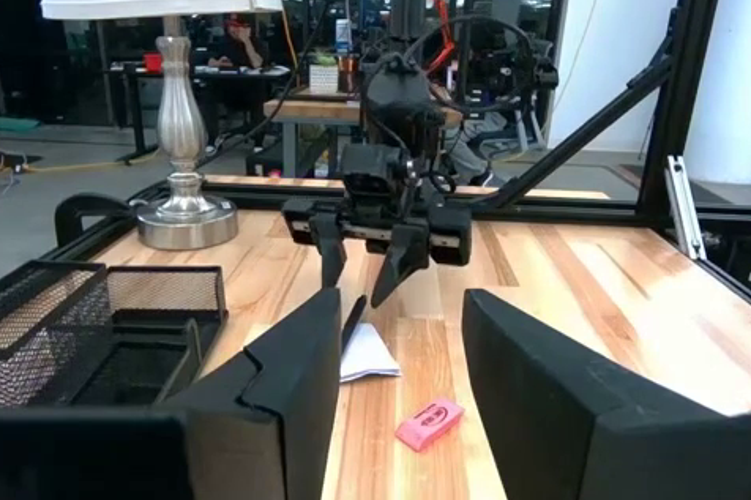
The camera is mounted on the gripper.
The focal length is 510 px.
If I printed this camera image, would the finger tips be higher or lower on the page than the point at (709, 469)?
In the camera image, the finger tips appear higher than the point at (709, 469).
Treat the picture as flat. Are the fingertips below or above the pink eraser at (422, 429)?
In the picture, the fingertips are above the pink eraser at (422, 429).
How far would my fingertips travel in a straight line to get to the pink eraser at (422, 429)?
Close to 25.5 cm.
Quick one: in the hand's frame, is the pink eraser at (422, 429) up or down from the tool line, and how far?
Move 18.6 cm down.
